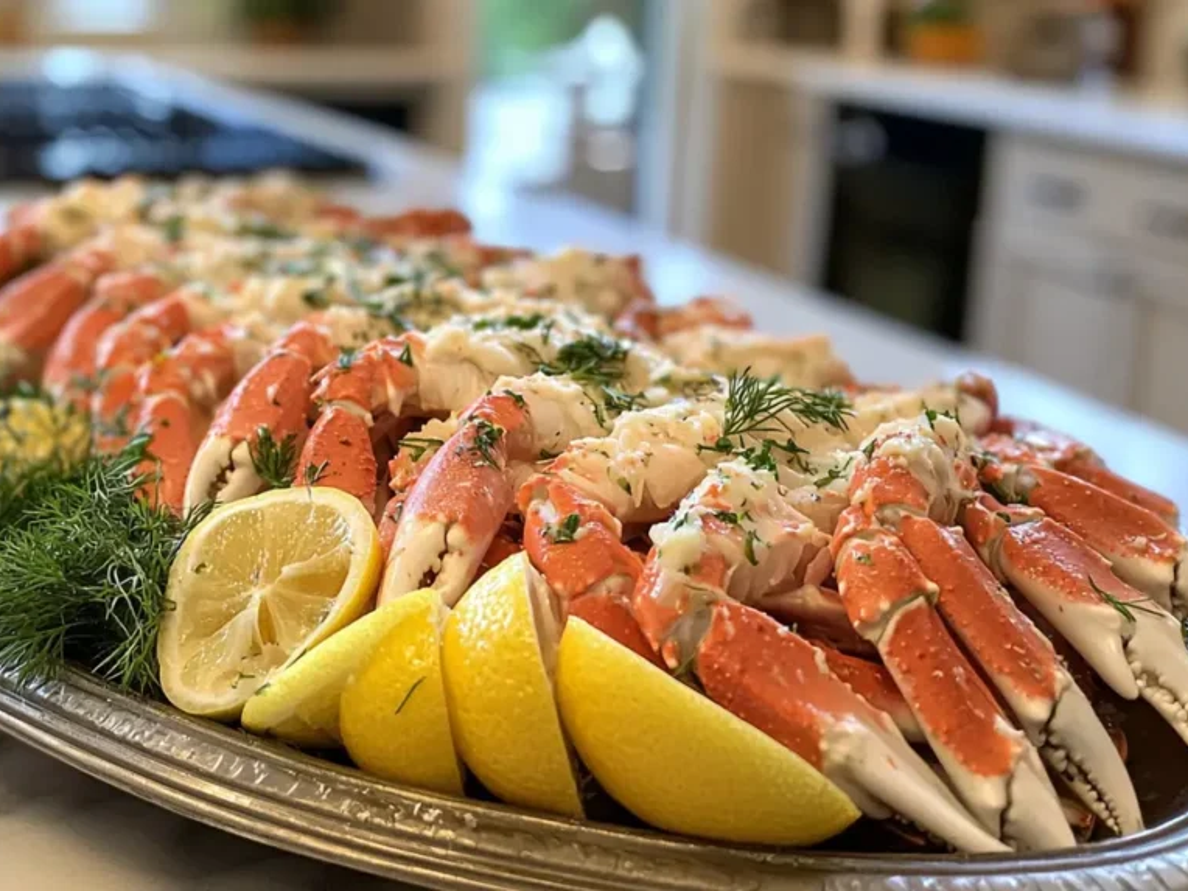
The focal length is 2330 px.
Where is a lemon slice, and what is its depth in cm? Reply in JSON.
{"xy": [688, 751], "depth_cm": 58.1}
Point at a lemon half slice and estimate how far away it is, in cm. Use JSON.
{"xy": [509, 694], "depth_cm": 59.9}
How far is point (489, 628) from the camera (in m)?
0.61
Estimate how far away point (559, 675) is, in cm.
60.2
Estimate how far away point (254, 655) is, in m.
0.65
